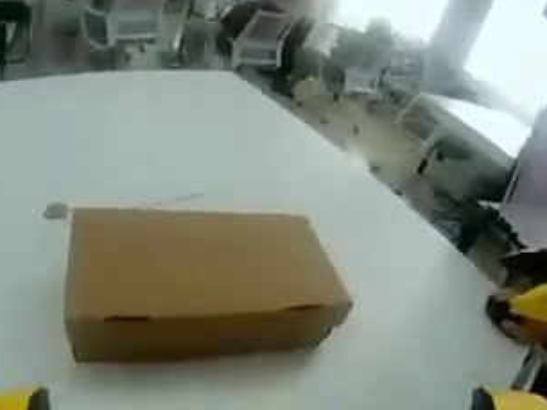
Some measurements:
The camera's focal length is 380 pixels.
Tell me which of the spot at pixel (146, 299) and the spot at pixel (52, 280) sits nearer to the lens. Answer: The spot at pixel (146, 299).
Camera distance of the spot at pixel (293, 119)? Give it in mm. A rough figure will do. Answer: 1062 mm.
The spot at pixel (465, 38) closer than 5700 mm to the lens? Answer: Yes.
